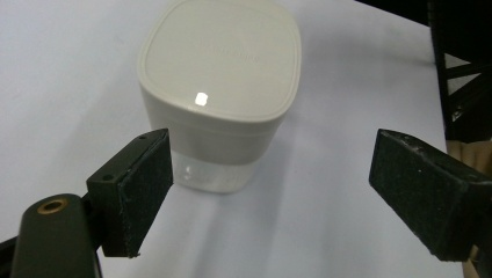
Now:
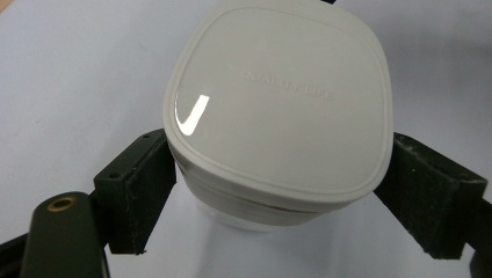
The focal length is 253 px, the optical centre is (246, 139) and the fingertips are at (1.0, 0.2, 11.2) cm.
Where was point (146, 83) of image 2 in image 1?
[121, 70]
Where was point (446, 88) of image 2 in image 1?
[375, 86]
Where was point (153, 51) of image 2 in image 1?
[128, 43]
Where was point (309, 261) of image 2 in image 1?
[265, 218]
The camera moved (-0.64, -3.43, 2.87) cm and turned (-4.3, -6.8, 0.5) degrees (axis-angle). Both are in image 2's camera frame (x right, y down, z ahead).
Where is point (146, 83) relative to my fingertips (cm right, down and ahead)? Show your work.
Match in image 1: (121, 70)
Lens distortion: small
Corrected for the turn = (121, 70) rotated by (4.3, 6.8, -0.5) degrees = (153, 54)
Parallax in y = 54 - 83 = -29 px
Pixels from centre = 54 - 139 = -85 px
Depth = (focal length × move down - pixels from centre × move ahead) / parallax = (253 × (-3.43) - (-85) × 2.87) / (-29) = (-867.79 - (-243.95)) / (-29) = -623.84 / (-29) = 21.5 cm
Right of the camera = (x - centre x) × depth / focal length = (146 - 246) × 21.5 / 253 = -8.5 cm
Down from the camera = (y - centre y) × depth / focal length = (83 - 139) × 21.5 / 253 = -4.8 cm
Offset = (right, down, depth) - fingertips = (-8.5, -4.8, 21.5) - (1.0, 0.2, 11.2) = (-9.5, -5.0, 10.3) cm
Between the fingers? no
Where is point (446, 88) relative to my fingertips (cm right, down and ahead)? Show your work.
Match in image 1: (375, 86)
Lens distortion: small
Corrected for the turn = (375, 86) rotated by (4.3, 6.8, -0.5) degrees = (418, 60)
Parallax in x = 418 - 446 = -28 px
Pixels from centre = 418 - 246 = 172 px
Depth = (focal length × move right - pixels from centre × move ahead) / parallax = (253 × (-0.64) - 172 × 2.87) / (-28) = (-161.92 - 493.64) / (-28) = -655.56 / (-28) = 23.4 cm
Right of the camera ≈ 18.7 cm
Down from the camera ≈ -4.7 cm
Offset = (right, down, depth) - fingertips = (18.7, -4.7, 23.4) - (1.0, 0.2, 11.2) = (17.7, -4.9, 12.2) cm
Between the fingers? no
